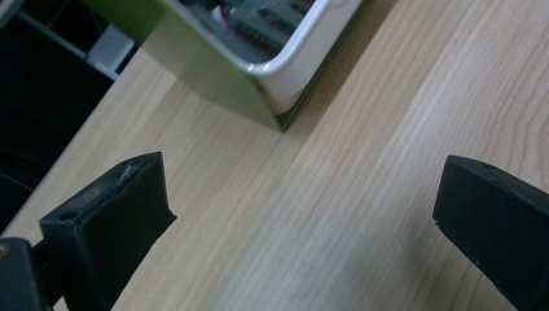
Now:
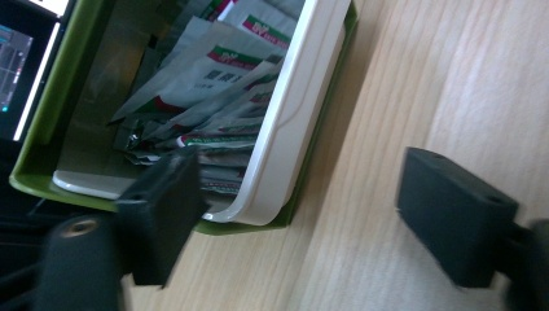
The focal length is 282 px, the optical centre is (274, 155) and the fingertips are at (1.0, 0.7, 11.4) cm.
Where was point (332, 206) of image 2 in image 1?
[331, 117]
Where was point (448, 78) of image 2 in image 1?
[458, 27]
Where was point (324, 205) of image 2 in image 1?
[324, 116]
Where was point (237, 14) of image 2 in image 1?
out of view
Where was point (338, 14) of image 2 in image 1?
out of view
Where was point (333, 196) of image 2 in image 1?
[334, 109]
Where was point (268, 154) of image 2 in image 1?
[316, 25]
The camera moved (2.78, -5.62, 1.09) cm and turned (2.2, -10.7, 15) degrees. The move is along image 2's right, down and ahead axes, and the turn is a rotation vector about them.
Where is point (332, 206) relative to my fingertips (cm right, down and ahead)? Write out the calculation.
In image 1: (331, 117)
Lens distortion: small
Without the rotation = (331, 117) rotated by (-2.2, 10.7, -15) degrees = (376, 105)
Disparity in y = 105 - 206 = -101 px
Pixels from centre = 105 - 155 = -50 px
Depth = (focal length · move down - pixels from centre · move ahead) / disparity = (282 · (-5.62) - (-50) · 1.09) / (-101) = (-1584.84 - (-54.5)) / (-101) = -1530.34 / (-101) = 15.2 cm
Right of the camera = (x - centre x) · depth / focal length = (332 - 274) · 15.2 / 282 = 3.1 cm
Down from the camera = (y - centre y) · depth / focal length = (206 - 155) · 15.2 / 282 = 2.7 cm
Offset = (right, down, depth) - fingertips = (3.1, 2.7, 15.2) - (1.0, 0.7, 11.4) = (2.1, 2.0, 3.8) cm
Between the fingers? no
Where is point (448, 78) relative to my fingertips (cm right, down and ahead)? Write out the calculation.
In image 1: (458, 27)
Lens distortion: small
Without the rotation = (458, 27) rotated by (-2.2, 10.7, -15) degrees = (492, -33)
Disparity in y = -33 - 78 = -111 px
Pixels from centre = -33 - 155 = -188 px
Depth = (focal length · move down - pixels from centre · move ahead) / disparity = (282 · (-5.62) - (-188) · 1.09) / (-111) = (-1584.84 - (-204.92)) / (-111) = -1379.92 / (-111) = 12.4 cm
Right of the camera = (x - centre x) · depth / focal length = (448 - 274) · 12.4 / 282 = 7.7 cm
Down from the camera = (y - centre y) · depth / focal length = (78 - 155) · 12.4 / 282 = -3.4 cm
Offset = (right, down, depth) - fingertips = (7.7, -3.4, 12.4) - (1.0, 0.7, 11.4) = (6.7, -4.1, 1.0) cm
Between the fingers? no
